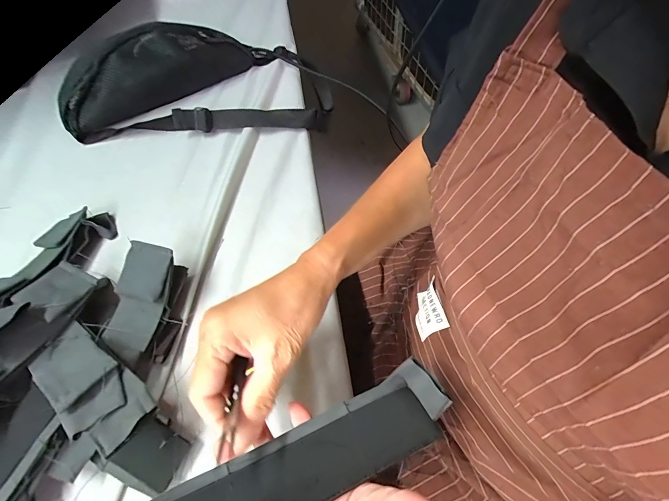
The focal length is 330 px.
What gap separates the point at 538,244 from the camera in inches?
7.11

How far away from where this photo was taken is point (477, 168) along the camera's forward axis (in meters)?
0.214

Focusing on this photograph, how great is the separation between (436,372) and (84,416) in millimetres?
277

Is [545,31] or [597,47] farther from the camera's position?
[545,31]

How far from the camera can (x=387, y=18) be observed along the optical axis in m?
1.279

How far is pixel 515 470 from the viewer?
0.804 feet

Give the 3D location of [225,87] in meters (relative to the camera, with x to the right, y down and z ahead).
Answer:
(-0.164, -0.245, 0.502)

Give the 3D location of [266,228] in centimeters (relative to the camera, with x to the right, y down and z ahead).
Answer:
(-7.8, -2.5, 38.2)

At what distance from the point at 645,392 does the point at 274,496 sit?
188 mm

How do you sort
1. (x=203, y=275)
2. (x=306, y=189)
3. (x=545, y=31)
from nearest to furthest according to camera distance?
(x=545, y=31), (x=203, y=275), (x=306, y=189)

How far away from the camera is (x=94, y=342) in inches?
10.96

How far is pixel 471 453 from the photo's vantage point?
26.6 cm

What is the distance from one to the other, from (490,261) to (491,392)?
115mm

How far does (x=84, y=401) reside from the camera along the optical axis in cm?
24.9

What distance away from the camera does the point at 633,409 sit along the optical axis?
0.440 feet

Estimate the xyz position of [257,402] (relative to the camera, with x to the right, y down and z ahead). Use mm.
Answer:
(-46, 91, 199)

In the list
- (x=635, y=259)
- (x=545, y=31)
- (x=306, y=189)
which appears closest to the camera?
(x=635, y=259)

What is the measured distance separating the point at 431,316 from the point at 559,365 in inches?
5.69

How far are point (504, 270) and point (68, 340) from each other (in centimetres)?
35.0

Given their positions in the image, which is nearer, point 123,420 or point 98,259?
point 123,420

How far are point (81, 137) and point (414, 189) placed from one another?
47.0 centimetres

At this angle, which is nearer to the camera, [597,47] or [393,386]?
[597,47]

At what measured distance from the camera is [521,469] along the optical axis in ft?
0.804
